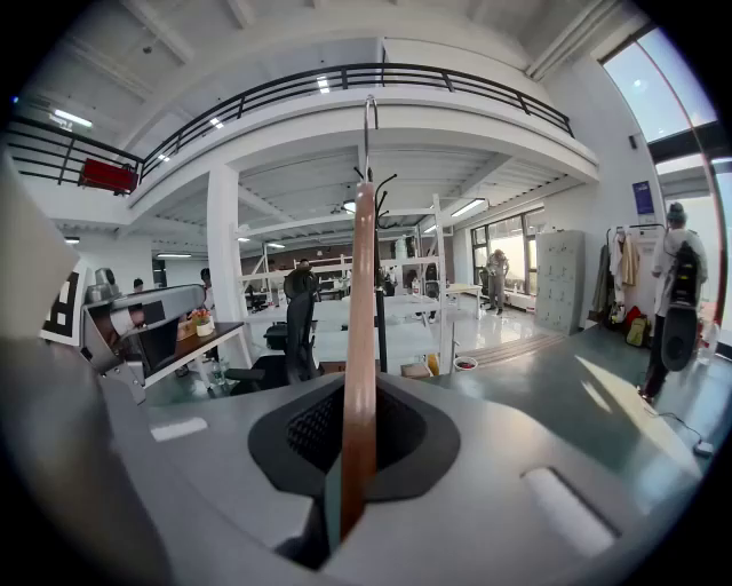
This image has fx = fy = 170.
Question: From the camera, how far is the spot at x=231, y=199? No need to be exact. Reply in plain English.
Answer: Its depth is about 1.4 m.

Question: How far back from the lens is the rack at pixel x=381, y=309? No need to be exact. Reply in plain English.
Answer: Roughly 1.1 m from the viewpoint.

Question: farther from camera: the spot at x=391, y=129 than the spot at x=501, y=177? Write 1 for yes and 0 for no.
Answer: 0

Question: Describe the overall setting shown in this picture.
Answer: This is a fisheye view of a bright, white-walled indoor workspace with an upper level edged by black railings. There are desks, an office chair and grey lockers, and several people are around the room. Daylight comes in through tall windows on the right.

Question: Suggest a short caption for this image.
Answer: Wide-angle gripper view of a busy two-level workspace

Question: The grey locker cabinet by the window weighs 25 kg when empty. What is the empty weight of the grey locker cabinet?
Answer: The grey locker cabinet weighs 25 kg when empty.

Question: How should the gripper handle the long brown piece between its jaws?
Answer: Hold it firmly and move slowly so that it doesn't slip or swing into the furniture nearby.

